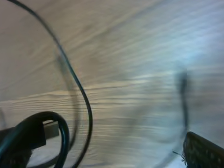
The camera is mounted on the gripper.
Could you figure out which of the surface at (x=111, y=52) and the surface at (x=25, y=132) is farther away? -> The surface at (x=111, y=52)
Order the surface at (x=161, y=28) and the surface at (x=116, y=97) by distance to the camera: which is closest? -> The surface at (x=161, y=28)
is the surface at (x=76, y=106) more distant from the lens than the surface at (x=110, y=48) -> Yep
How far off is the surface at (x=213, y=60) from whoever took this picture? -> 21.7 cm
